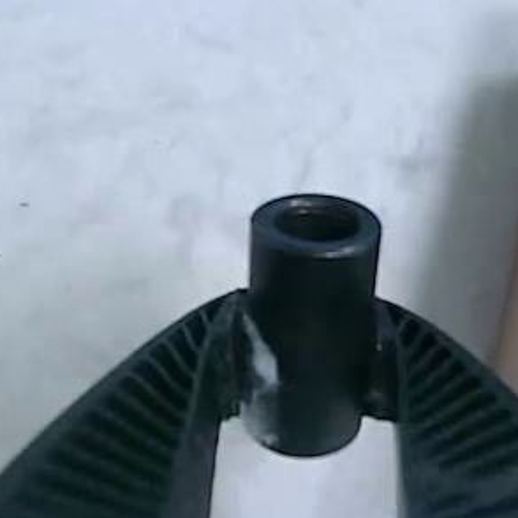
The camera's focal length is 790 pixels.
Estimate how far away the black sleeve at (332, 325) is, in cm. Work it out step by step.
Real size ≈ 2.6 cm
Opposite edges: (229, 325), (392, 325)
Size in the image = 392 - 229 = 163 px
Distance = focal length · real size / size in the image = 790 · 2.6 / 163 = 12.6 cm
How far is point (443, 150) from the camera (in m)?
0.250
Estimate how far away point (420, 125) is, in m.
0.255
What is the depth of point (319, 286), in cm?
11.7
